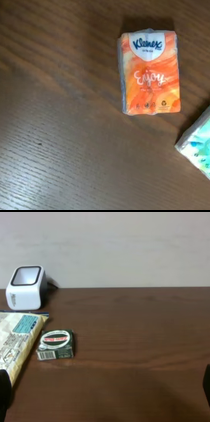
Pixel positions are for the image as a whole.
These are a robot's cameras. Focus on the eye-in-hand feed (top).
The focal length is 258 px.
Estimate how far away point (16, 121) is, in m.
0.25
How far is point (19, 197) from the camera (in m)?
0.26
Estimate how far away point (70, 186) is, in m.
0.27
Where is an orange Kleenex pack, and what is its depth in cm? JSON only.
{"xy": [149, 72], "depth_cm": 23.2}
